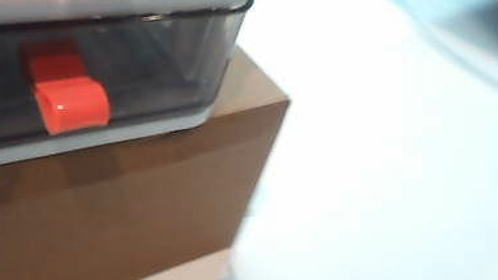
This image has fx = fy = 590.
Input: how long the small red handle is, in millimeters? Digits only.
Output: 26
Input: What distance is the small red handle from the camera at, in millimeters? Digits only.
Output: 154
Input: the small red handle how wide
[millimeters] Digits only.
Output: 16
